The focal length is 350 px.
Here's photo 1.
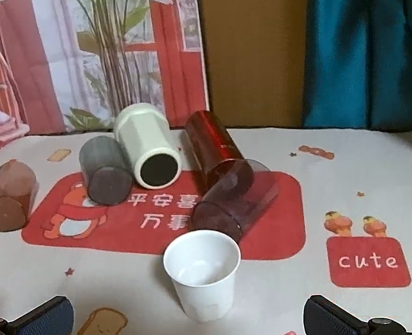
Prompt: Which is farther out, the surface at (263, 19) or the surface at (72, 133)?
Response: Farther: the surface at (72, 133)

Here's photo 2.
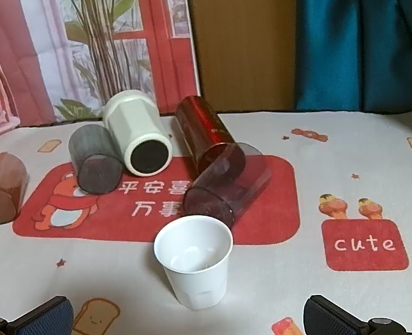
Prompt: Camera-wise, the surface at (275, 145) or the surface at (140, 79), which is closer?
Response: The surface at (275, 145) is closer.

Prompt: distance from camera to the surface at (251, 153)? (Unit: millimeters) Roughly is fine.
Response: Approximately 411 millimeters.

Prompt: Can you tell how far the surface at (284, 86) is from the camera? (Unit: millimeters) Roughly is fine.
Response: It's 665 millimeters away.

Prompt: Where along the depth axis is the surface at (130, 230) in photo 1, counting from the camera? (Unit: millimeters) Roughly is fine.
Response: 425 millimeters, roughly.

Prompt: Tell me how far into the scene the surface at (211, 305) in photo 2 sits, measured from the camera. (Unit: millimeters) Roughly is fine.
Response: Around 303 millimeters.

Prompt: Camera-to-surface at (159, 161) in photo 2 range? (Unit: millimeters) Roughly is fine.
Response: 480 millimeters.

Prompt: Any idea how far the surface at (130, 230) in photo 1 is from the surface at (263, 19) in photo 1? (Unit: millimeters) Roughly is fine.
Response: approx 467 millimeters

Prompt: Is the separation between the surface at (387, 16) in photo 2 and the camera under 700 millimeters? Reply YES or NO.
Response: YES

